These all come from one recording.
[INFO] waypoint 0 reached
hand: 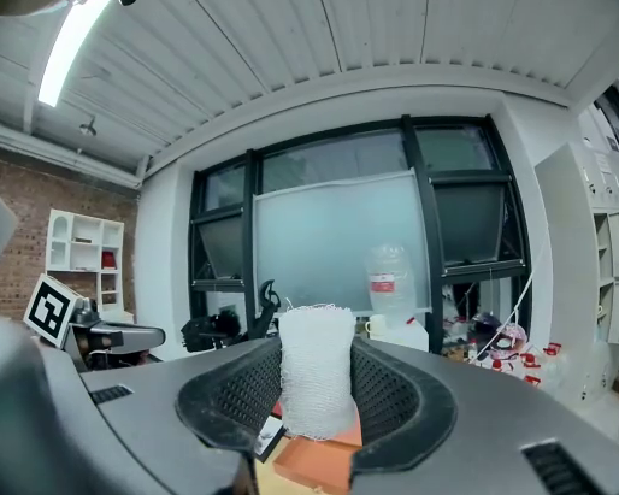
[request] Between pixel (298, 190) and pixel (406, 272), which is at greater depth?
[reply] Pixel (298, 190).
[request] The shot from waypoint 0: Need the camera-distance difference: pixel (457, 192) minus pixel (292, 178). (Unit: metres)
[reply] -0.56 meters.
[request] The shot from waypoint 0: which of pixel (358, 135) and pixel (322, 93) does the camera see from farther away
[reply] Pixel (358, 135).
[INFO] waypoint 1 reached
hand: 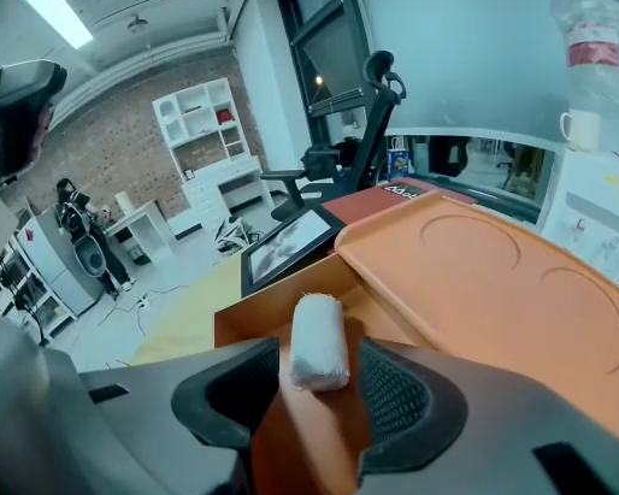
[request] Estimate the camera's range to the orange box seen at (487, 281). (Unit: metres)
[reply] 0.09 meters.
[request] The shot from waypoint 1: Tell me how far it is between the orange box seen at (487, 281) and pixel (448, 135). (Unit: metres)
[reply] 1.27 meters.
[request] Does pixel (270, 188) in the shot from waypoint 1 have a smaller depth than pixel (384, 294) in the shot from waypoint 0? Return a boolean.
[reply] False
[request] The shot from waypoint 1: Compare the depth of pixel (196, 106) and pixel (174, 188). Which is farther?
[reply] Pixel (174, 188).
